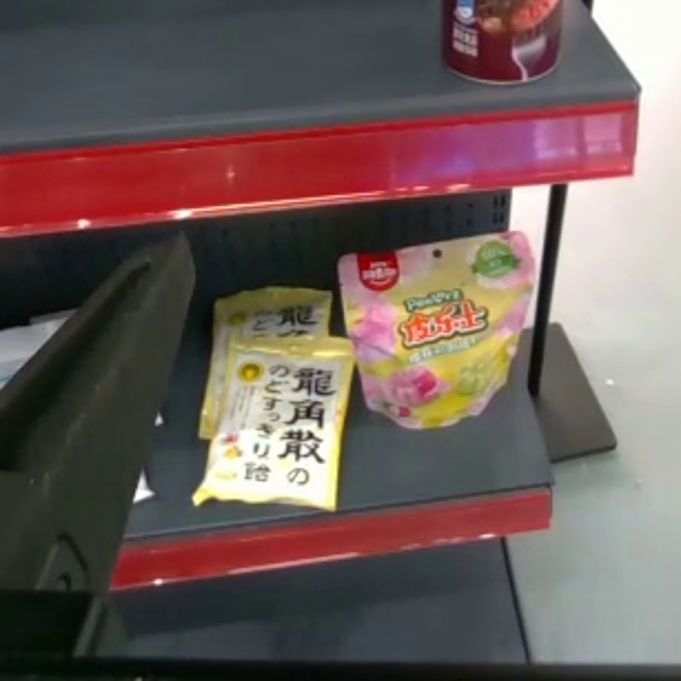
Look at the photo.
Would getting the grey shelf board at [220, 36] to the yellow packet involve moving it closer to the camera or farther from the camera?
(A) closer (B) farther
(B)
On screen, must the yellow packet move down or up to reach the grey shelf board at [220, 36]?
(A) down (B) up
(B)
Is the yellow packet narrow enough to grasp if the fingers open to 10 in?
(A) Yes (B) No
(A)
which way would the grey shelf board at [220, 36] have to go, left or right, to be in the middle of the frame horizontally?
(A) right (B) left
(A)
